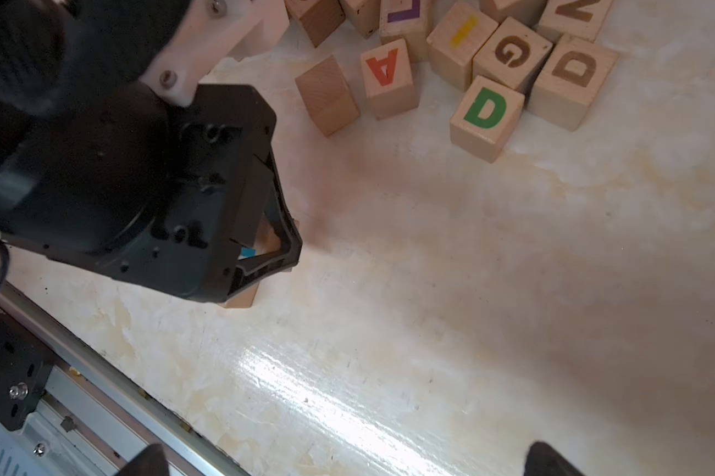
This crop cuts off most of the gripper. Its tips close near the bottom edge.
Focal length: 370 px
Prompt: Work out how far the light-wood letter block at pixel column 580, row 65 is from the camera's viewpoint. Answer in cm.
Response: 19.2

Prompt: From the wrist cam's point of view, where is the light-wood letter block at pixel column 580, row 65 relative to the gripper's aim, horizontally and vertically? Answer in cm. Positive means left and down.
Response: -12.4, -8.7

